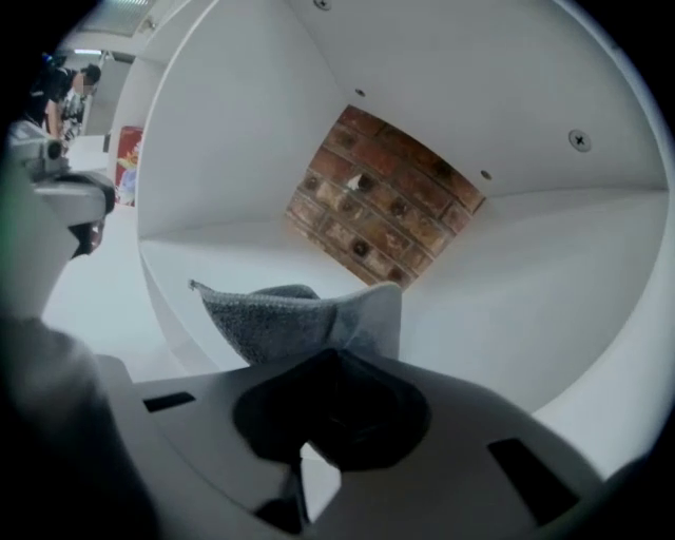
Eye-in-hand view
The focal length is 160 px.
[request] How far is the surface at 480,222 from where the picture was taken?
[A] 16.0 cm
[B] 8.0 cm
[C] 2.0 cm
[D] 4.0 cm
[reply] A
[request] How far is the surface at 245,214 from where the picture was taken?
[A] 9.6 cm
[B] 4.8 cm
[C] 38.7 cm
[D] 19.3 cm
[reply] D
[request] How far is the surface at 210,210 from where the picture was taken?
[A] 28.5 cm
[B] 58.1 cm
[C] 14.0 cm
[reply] C
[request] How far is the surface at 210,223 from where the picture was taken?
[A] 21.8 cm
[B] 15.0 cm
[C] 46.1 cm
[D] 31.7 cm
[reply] B
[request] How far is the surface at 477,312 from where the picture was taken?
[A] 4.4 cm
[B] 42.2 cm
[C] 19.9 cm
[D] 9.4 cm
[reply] D
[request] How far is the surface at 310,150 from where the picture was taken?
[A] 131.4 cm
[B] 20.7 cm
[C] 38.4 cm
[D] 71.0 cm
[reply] B
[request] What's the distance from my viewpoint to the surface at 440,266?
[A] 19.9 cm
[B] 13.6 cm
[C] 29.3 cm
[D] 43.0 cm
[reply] A
